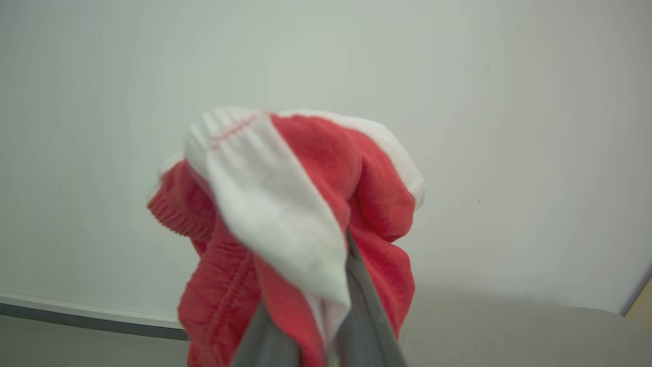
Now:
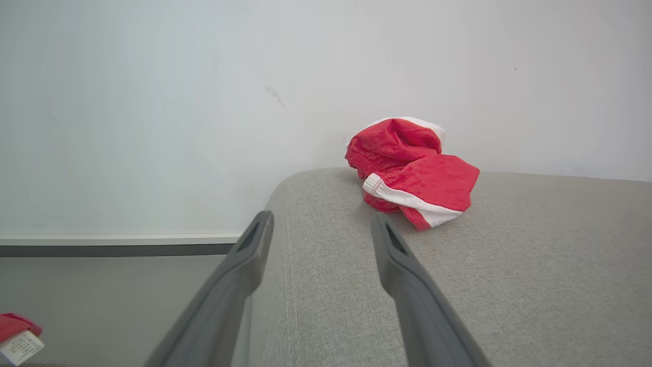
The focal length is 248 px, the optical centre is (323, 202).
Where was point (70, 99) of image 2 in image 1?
[94, 187]
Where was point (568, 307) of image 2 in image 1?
out of view
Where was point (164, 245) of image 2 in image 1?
[139, 326]
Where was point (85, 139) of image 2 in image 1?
[97, 221]
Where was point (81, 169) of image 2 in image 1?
[84, 245]
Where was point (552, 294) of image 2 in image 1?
out of view
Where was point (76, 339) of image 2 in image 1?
out of view
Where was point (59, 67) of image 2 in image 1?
[93, 162]
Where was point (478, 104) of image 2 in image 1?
[453, 230]
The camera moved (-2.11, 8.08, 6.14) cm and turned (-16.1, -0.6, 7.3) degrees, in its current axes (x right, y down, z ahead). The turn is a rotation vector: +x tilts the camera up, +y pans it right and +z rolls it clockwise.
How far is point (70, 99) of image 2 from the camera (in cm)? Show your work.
In image 1: (94, 187)
Lens distortion: too large to triangulate
Depth by eye ≈ 44.1 cm
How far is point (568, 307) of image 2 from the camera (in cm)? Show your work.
In image 1: out of view, so can't triangulate
Depth by eye ≈ 20.1 cm
